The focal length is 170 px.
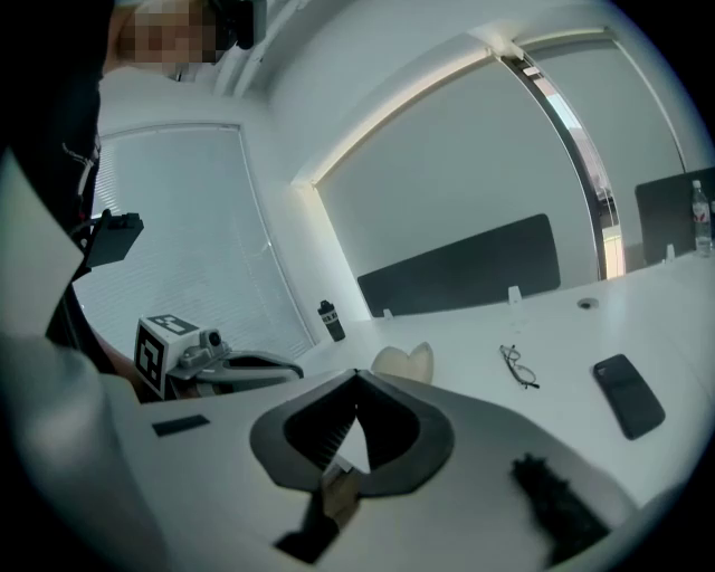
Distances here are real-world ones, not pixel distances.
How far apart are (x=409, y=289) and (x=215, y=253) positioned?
0.936 metres

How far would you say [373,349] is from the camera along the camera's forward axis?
1.983 ft

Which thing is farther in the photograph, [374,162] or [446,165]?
[374,162]

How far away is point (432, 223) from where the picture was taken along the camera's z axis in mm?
712

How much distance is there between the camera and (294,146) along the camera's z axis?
34.02 inches

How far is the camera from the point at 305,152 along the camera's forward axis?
0.828m

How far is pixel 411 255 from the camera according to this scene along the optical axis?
82.7 centimetres

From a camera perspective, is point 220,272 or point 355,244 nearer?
point 220,272

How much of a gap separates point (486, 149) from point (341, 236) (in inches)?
35.45

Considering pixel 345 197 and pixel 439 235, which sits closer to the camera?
pixel 439 235

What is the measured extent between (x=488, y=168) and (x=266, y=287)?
45.26 inches

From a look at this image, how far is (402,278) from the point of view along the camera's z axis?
69.5cm

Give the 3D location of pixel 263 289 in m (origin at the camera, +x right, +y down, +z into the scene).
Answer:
(-0.496, 0.018, 0.797)

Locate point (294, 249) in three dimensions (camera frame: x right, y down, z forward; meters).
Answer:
(-0.380, -0.214, 0.934)

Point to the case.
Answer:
(403, 363)

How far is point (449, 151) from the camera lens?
21.72 inches

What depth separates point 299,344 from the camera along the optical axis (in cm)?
86.2

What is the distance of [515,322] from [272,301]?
99.7cm
